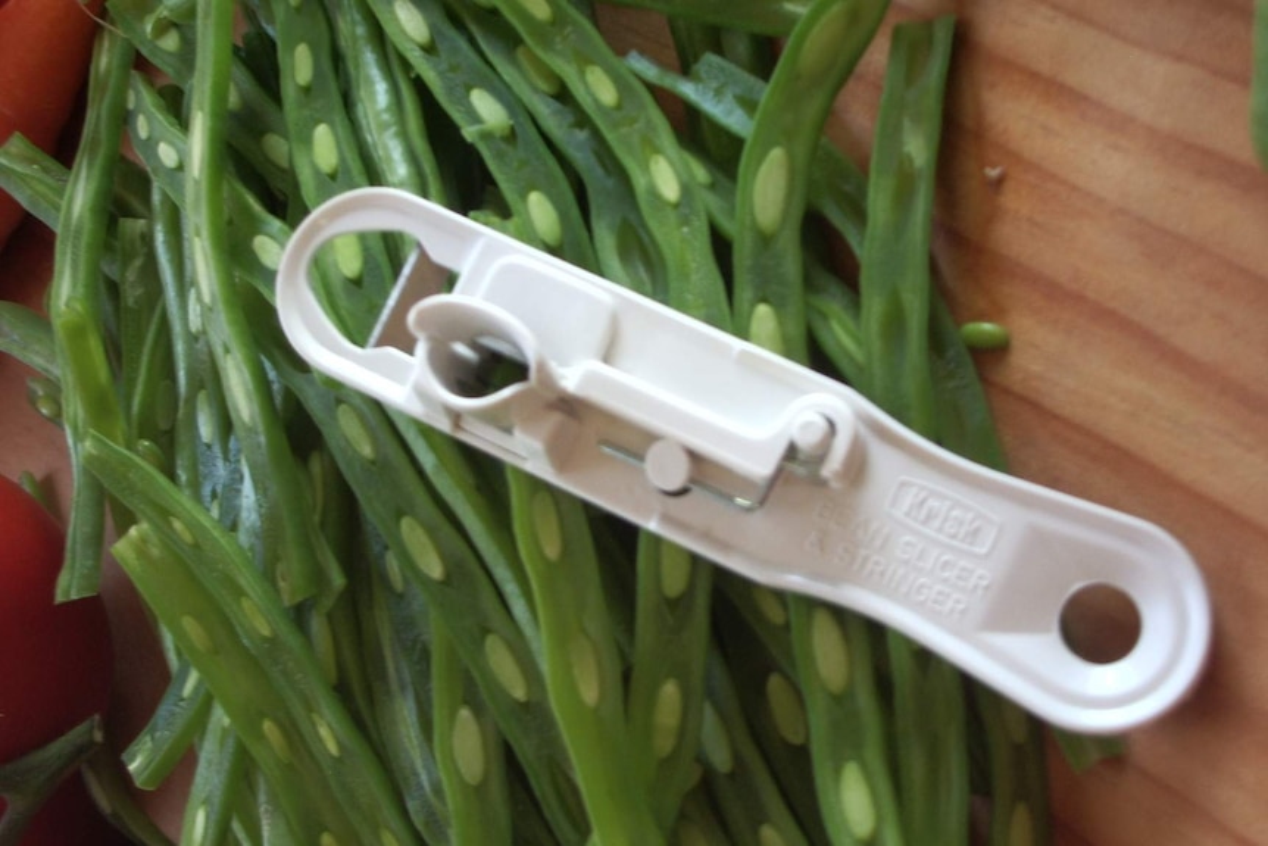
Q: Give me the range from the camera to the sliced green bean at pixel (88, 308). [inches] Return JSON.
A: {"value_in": 12.9}
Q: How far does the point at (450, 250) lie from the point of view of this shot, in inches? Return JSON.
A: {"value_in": 11.0}
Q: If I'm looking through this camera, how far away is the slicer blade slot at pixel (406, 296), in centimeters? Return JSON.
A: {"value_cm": 28.2}
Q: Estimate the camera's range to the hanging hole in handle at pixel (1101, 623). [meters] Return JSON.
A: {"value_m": 0.261}
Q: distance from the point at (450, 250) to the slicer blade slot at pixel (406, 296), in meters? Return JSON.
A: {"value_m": 0.010}
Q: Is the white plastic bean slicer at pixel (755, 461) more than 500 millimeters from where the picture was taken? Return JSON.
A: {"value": false}
